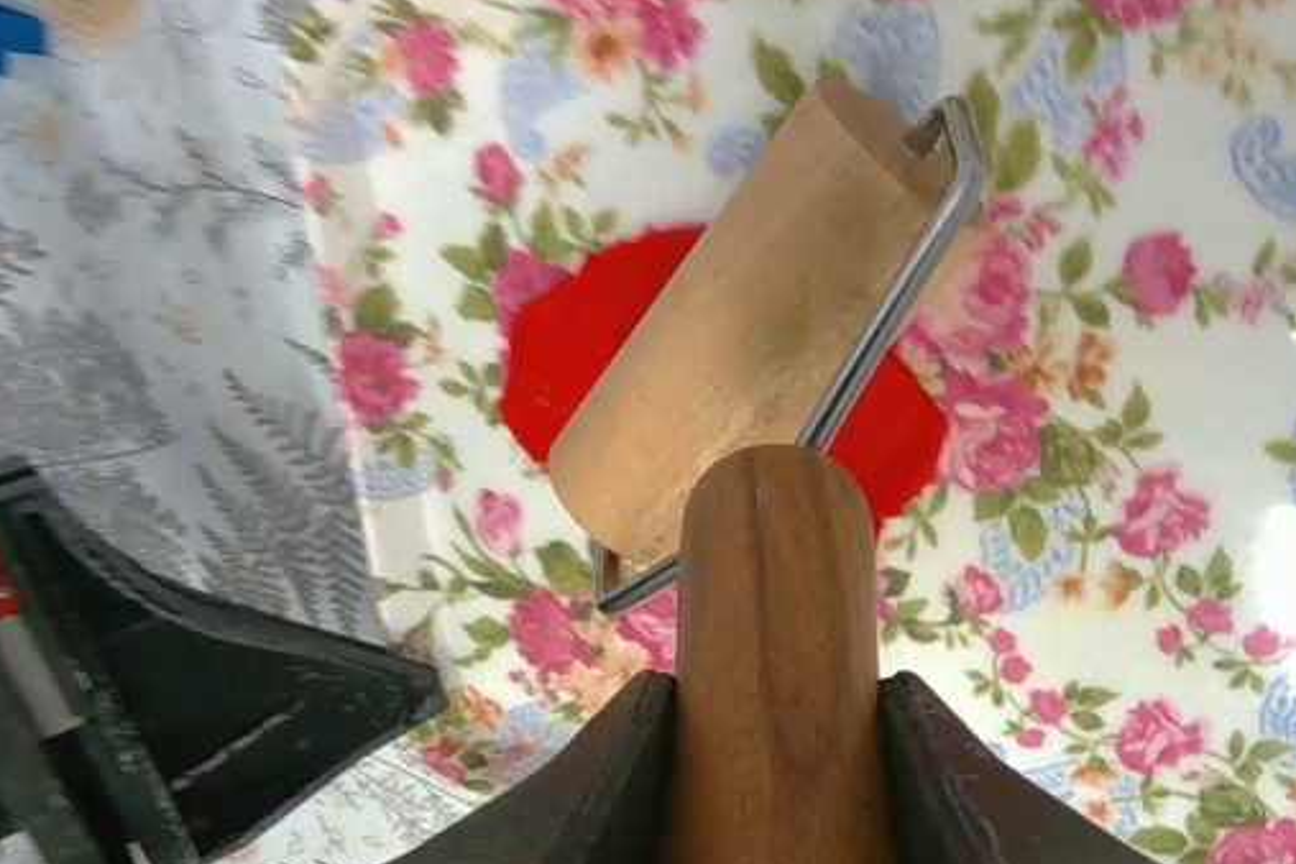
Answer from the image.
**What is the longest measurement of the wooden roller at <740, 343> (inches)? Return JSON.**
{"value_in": 3.8}

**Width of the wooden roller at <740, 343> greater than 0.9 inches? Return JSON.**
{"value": true}

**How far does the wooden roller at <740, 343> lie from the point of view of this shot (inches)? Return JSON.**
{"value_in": 7.6}

